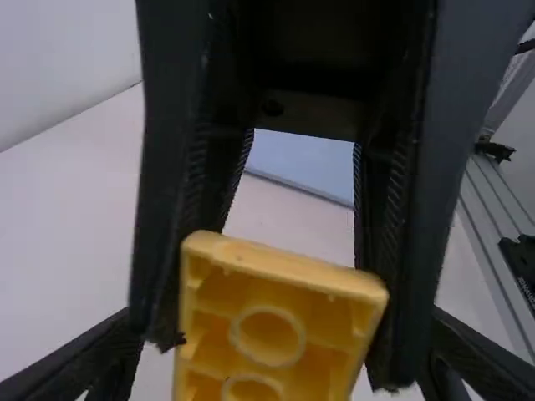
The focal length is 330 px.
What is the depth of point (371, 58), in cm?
9.2
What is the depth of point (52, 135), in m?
0.469
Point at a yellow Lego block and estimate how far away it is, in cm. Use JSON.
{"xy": [277, 323], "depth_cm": 5.4}
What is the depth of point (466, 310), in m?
0.406
